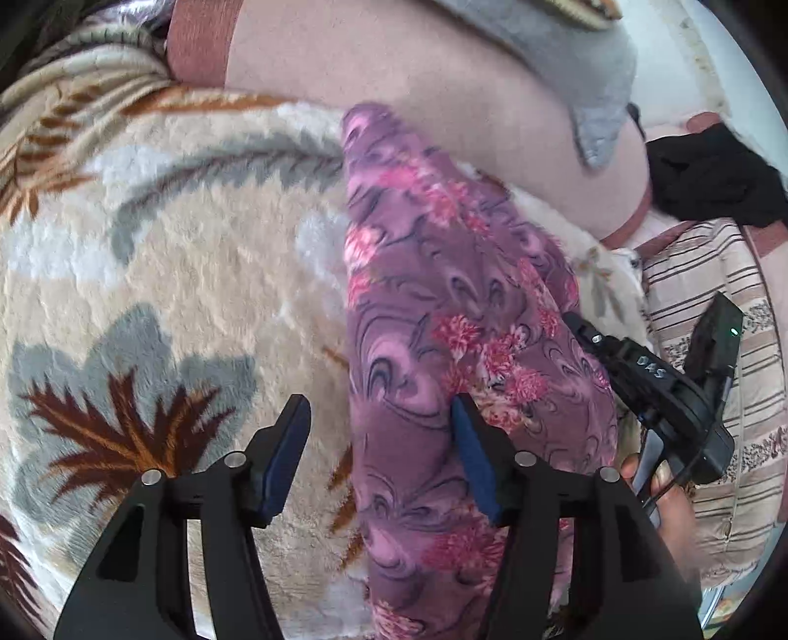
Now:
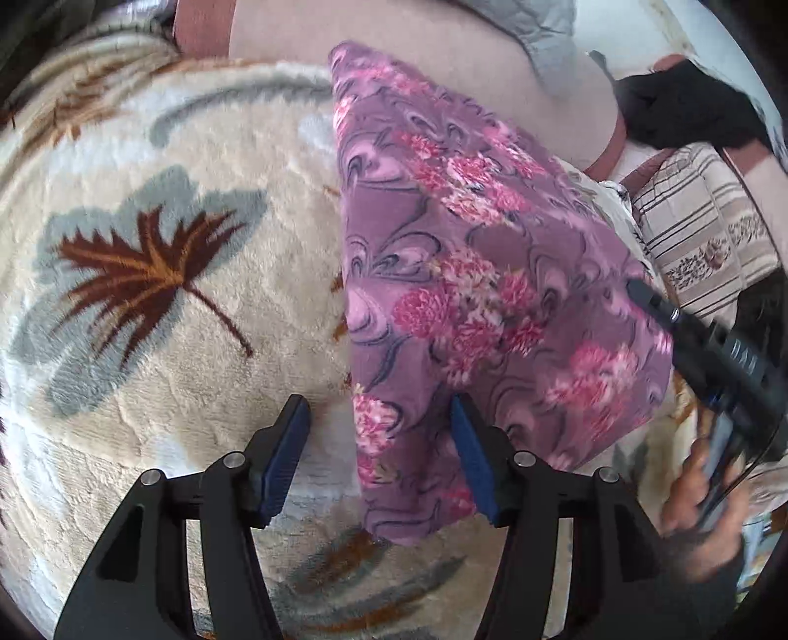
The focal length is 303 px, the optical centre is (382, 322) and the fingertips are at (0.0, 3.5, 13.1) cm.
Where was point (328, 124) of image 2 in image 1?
[333, 233]
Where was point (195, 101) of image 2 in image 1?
[170, 176]
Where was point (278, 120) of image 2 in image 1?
[269, 223]
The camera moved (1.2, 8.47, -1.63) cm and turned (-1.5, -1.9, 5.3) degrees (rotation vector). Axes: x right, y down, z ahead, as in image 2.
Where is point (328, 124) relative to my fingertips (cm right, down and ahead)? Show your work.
Same point in image 1: (333, 233)
Lens distortion: too large to triangulate
Estimated depth ~ 17.1 cm
Right of the camera ~ -3.7 cm
Down from the camera ~ -13.5 cm
From the fingertips = (right, down, depth) - fingertips = (-3.7, -13.5, 17.1) - (0.0, 3.5, 13.1) = (-3.7, -17.0, 4.0) cm
If I closed now, would that point be between the fingertips? no
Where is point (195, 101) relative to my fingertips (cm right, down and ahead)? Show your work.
Same point in image 1: (170, 176)
Lens distortion: too large to triangulate
Estimated depth ~ 14.0 cm
Right of the camera ~ -13.3 cm
Down from the camera ~ -15.8 cm
From the fingertips = (right, down, depth) - fingertips = (-13.3, -15.8, 14.0) - (0.0, 3.5, 13.1) = (-13.3, -19.3, 0.9) cm
If I closed now, would that point be between the fingertips? no
